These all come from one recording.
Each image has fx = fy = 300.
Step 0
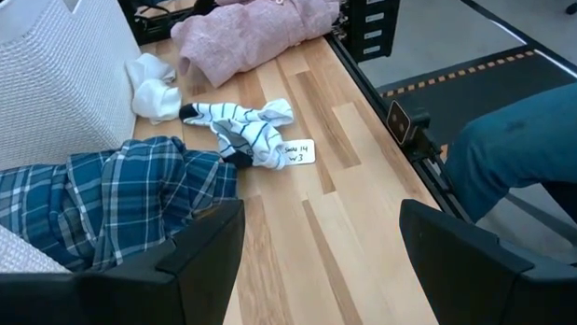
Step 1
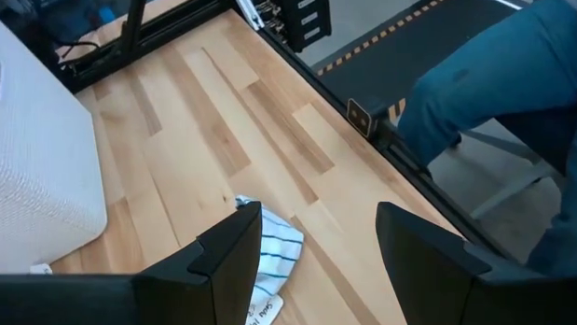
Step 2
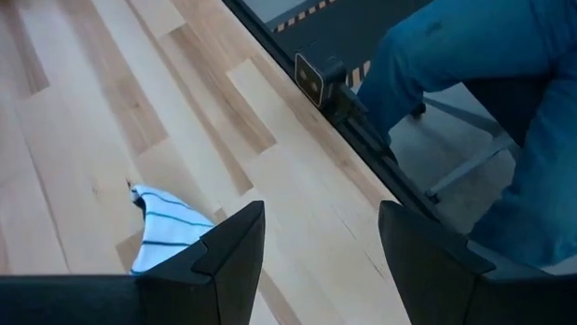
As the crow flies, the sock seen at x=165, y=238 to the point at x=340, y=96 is 7.5 inches.
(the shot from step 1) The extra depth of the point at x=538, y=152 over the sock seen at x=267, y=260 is 17.4 inches.
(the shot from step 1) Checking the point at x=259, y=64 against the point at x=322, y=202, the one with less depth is the point at x=322, y=202.
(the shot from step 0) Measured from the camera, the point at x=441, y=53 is 68.6 inches away.
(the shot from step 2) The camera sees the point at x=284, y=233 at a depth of 10.5 inches.
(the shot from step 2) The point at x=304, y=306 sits 9.5 inches from the camera.
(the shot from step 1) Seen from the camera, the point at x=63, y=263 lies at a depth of 15.7 inches.
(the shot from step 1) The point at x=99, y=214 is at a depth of 15.4 inches.
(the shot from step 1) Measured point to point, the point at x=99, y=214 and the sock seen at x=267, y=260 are 9.6 inches apart.
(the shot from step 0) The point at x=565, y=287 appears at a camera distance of 1.9 inches.
